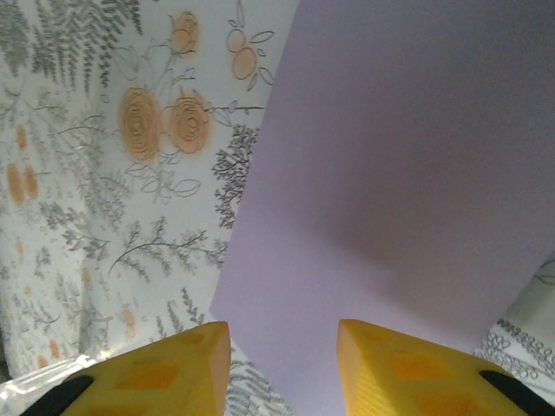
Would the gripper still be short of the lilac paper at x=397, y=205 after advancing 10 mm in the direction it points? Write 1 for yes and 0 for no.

1

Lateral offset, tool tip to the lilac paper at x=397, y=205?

right: 37 mm

